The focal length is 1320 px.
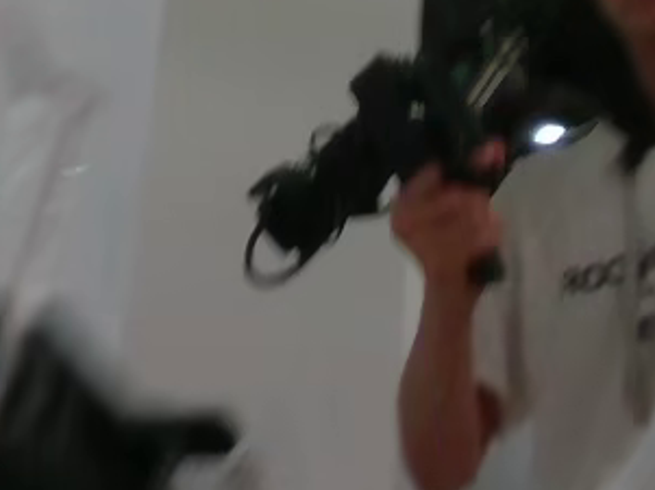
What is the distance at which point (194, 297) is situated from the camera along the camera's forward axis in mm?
1786

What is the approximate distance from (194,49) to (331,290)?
0.42 meters

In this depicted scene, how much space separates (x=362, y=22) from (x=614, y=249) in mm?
968

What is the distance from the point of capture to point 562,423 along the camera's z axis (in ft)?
3.55

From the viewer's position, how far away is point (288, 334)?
177.4 cm

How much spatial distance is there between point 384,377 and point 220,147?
40.2cm

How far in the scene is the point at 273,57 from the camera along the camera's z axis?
193.1 centimetres

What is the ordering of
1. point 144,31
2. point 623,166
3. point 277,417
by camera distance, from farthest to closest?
1. point 277,417
2. point 623,166
3. point 144,31

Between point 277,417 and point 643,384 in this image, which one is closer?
point 643,384

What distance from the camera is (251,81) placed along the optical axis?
6.286 ft

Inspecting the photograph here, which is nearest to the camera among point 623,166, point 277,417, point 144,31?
point 144,31

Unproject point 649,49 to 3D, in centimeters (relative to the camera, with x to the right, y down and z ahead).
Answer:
(26.8, -16.3, 108.2)

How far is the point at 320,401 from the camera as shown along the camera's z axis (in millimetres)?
1740

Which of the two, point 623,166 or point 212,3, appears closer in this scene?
point 623,166

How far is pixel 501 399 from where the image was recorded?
3.736 feet

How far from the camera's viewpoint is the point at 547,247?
1.12 meters

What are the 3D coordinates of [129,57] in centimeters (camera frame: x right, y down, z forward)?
(-13.0, -12.3, 87.3)

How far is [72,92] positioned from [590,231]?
45.8 centimetres

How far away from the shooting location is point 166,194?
6.036 ft

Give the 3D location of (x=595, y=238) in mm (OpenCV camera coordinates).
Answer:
(222, -5, 1090)

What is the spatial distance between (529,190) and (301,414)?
66.9 cm

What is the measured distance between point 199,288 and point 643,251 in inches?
33.34

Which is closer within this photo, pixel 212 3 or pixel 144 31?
pixel 144 31
